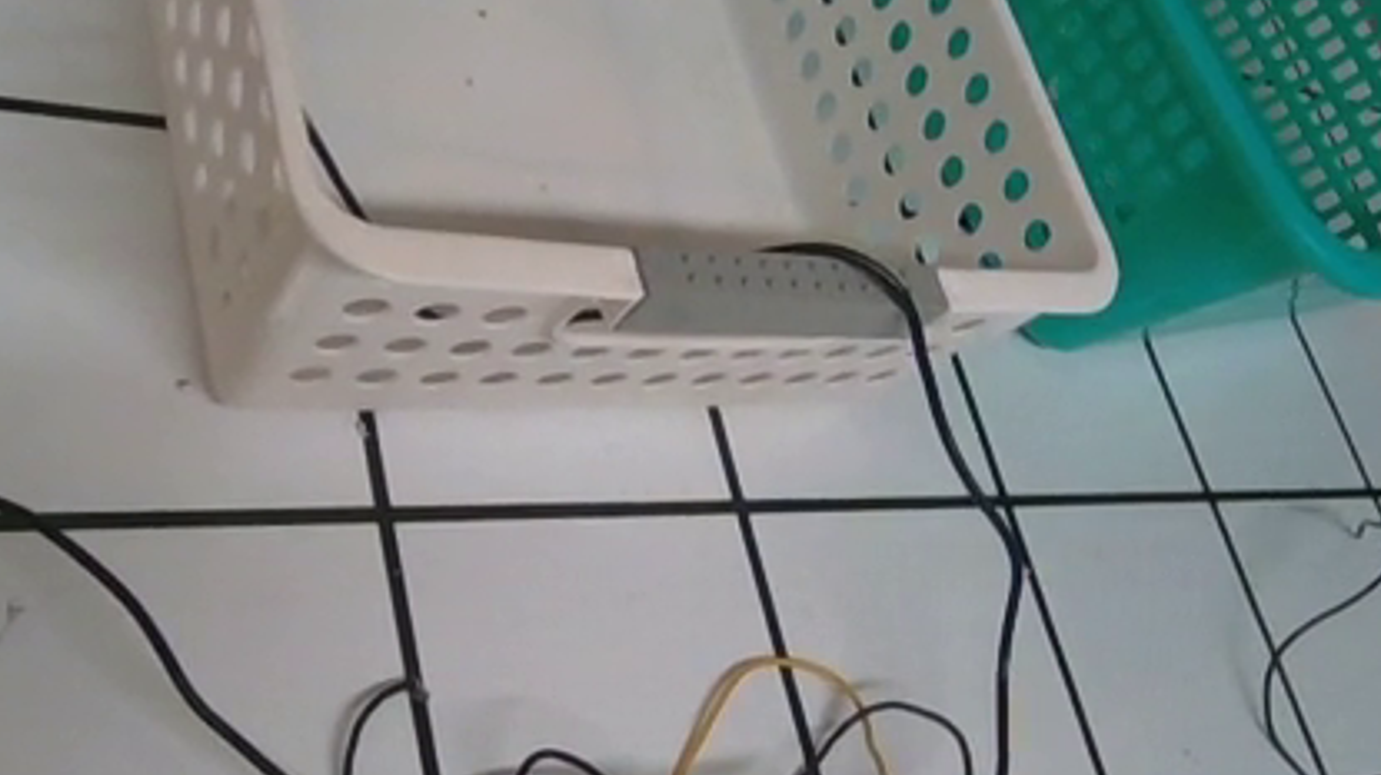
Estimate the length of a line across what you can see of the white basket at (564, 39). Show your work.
Actual size ≈ 21.1 cm
Edges: (161, 48), (1016, 30)
Size in pixels = √((1016 - 161)² + (48 - 30)²) = 855 px
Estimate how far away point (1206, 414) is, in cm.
45.6
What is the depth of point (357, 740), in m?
0.268
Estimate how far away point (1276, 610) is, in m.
0.429
